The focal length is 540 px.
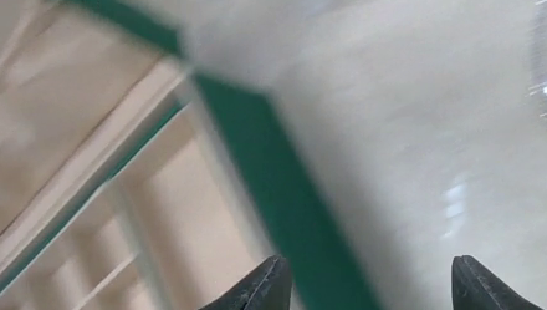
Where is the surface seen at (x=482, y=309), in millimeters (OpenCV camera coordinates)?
(41, 30, 98)

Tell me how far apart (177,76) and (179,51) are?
0.013 m

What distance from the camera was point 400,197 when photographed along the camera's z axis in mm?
253

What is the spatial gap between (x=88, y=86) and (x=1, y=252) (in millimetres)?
132

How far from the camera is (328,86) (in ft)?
0.944

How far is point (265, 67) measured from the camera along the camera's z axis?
1.037 feet

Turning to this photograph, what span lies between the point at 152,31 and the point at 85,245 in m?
0.127

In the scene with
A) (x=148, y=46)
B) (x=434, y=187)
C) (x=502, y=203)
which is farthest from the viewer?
(x=148, y=46)

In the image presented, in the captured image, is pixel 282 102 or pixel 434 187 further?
pixel 282 102

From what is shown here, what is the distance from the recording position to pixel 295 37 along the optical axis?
305 millimetres

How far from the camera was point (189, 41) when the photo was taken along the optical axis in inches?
14.10

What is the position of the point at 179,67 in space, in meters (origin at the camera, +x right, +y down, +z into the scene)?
(-0.042, -0.039, 0.268)

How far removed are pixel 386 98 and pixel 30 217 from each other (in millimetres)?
212

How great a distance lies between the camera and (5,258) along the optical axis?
34.3cm

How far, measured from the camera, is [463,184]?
0.234 m

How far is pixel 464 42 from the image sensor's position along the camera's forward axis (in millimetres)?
243

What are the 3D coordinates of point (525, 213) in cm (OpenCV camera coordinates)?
(10.7, 2.4, 21.5)

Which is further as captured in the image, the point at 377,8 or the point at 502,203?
the point at 377,8

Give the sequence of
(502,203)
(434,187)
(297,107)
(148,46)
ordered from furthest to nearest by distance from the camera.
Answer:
(297,107)
(148,46)
(434,187)
(502,203)

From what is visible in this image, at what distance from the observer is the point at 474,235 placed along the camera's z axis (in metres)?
0.228

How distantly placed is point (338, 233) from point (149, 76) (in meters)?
0.119

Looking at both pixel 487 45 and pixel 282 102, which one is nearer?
pixel 487 45

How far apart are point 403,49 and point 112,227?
184 millimetres
